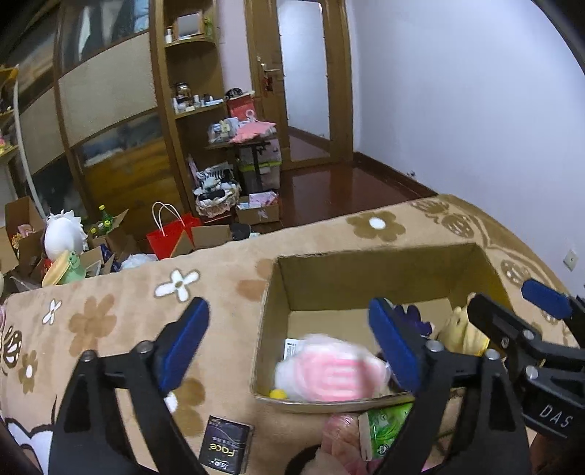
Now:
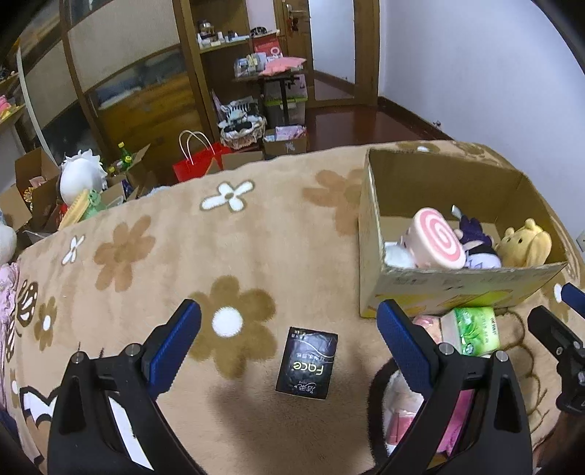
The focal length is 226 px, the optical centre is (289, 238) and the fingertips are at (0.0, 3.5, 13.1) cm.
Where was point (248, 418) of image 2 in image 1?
out of view
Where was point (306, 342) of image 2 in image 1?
[221, 430]
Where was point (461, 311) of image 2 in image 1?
[375, 413]
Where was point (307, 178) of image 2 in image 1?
[247, 269]
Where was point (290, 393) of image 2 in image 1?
[207, 466]
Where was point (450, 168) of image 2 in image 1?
[377, 260]
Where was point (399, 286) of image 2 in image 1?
[277, 402]
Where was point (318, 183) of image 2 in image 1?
[256, 274]
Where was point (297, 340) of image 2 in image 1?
[213, 427]
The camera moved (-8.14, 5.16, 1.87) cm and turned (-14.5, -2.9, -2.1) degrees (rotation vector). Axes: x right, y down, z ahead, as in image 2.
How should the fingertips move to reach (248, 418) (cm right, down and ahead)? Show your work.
In image 1: out of view, so can't triangulate
Estimated depth ≈ 16.1 cm
Right of the camera ≈ -3.9 cm
Down from the camera ≈ 17.1 cm
From the fingertips = (right, down, depth) − fingertips = (-3.9, 17.1, 16.1) − (0.0, 3.5, 13.1) = (-3.9, 13.6, 3.0) cm
Is that point where the fingertips would close? no
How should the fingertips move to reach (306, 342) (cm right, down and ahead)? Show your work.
In image 1: (221, 430)
Lens distortion: too large to triangulate
Estimated depth ≈ 18.5 cm
Right of the camera ≈ 1.5 cm
Down from the camera ≈ 9.2 cm
From the fingertips = (right, down, depth) − fingertips = (1.5, 9.2, 18.5) − (0.0, 3.5, 13.1) = (1.5, 5.7, 5.4) cm
Is that point where the fingertips would close? no
